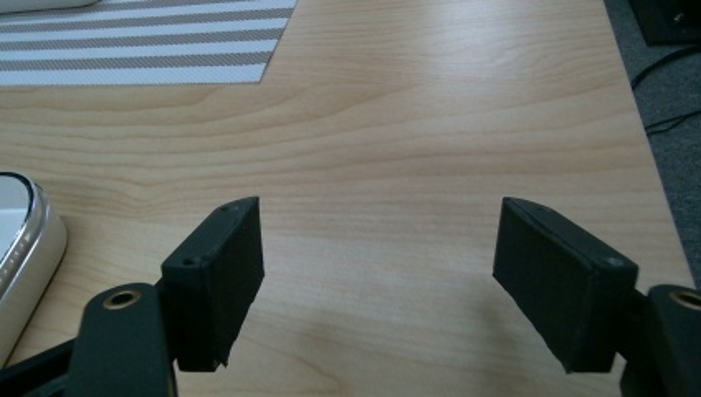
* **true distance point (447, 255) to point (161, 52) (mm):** 218
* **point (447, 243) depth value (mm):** 129
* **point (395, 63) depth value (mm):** 185
